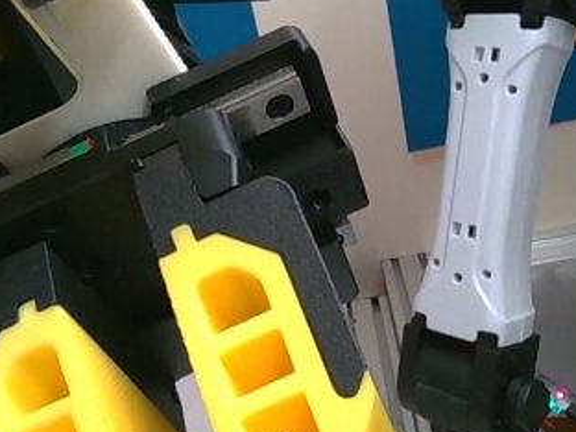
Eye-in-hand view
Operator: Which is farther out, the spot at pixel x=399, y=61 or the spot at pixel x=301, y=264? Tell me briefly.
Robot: The spot at pixel x=399, y=61 lies farther out.
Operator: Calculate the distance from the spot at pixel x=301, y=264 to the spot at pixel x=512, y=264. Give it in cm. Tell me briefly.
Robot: Approximately 34.2 cm.
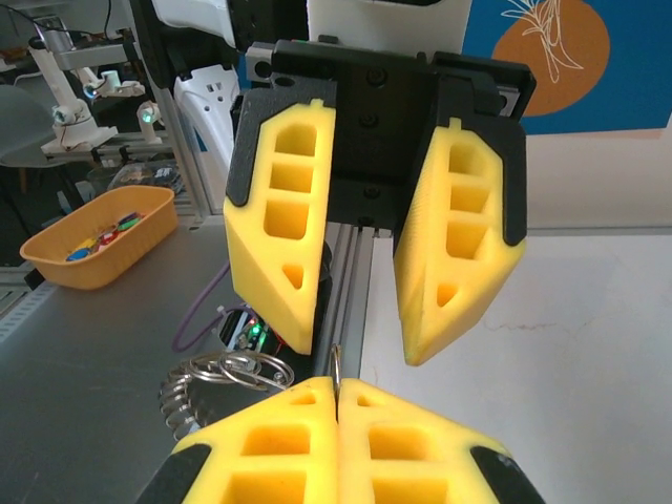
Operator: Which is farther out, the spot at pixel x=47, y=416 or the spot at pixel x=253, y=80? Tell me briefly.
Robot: The spot at pixel x=47, y=416 lies farther out.
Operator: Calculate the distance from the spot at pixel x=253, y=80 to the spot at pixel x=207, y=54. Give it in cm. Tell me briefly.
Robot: Approximately 34.6 cm.
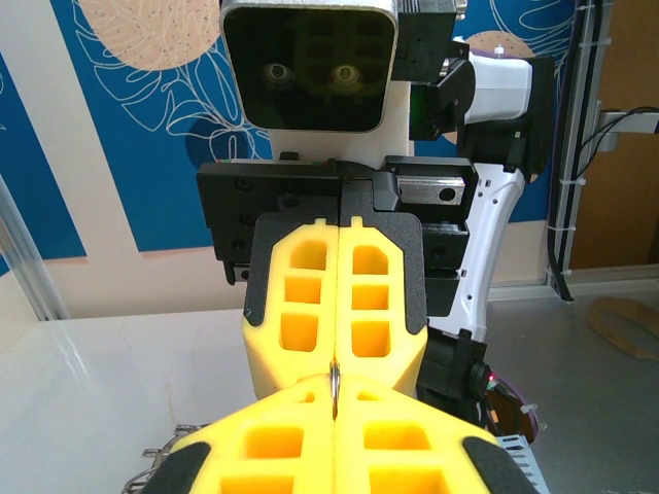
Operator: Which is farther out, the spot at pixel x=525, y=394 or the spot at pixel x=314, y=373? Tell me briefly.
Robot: The spot at pixel x=525, y=394 lies farther out.
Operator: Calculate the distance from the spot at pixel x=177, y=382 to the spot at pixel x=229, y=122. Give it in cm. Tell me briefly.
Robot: Approximately 43.0 cm.
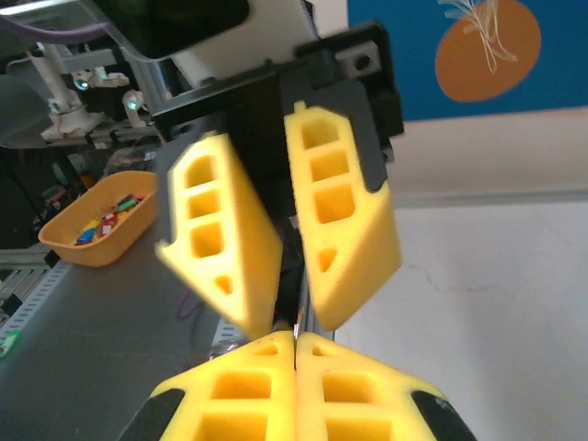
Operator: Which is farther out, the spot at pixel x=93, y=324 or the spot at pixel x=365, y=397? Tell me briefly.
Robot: The spot at pixel x=93, y=324 lies farther out.
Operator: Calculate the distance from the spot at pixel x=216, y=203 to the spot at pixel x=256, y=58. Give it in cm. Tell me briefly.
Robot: Approximately 6.3 cm.
